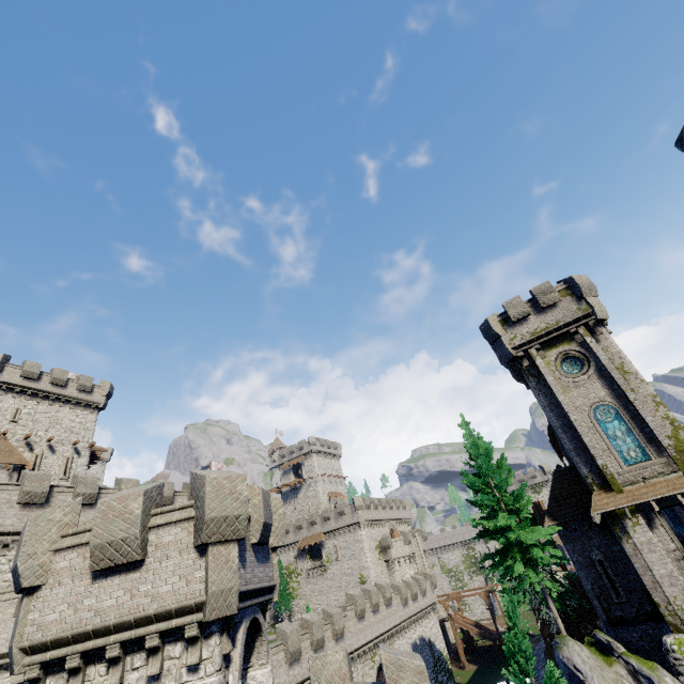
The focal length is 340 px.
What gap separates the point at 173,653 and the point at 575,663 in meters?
19.5

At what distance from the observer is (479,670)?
148 ft

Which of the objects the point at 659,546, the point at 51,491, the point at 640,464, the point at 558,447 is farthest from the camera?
the point at 558,447

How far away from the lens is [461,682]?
1687 inches

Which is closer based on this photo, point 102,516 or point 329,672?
point 102,516

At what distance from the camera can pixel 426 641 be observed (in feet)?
136

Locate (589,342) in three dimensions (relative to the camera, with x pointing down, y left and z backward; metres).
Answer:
(0.04, -16.70, -23.08)

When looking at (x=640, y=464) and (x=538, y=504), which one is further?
(x=538, y=504)

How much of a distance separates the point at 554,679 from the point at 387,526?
178ft

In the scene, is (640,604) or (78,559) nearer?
(78,559)

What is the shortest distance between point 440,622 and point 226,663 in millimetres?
57016

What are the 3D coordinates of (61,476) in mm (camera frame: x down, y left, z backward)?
(13408, 28044, -34188)

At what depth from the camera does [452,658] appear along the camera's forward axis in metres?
50.7

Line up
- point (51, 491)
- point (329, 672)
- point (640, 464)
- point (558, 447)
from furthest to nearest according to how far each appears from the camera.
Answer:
point (558, 447), point (51, 491), point (640, 464), point (329, 672)

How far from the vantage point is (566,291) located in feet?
82.1

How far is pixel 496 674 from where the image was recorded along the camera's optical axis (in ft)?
137

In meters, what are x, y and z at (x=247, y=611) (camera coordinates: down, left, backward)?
(8.54, 2.99, -10.83)

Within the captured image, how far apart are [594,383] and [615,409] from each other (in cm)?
193

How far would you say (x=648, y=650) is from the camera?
1867 cm

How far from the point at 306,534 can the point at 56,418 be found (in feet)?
137

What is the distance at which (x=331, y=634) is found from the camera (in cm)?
2925

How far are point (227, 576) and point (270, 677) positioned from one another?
5218mm

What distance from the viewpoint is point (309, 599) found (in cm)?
5503
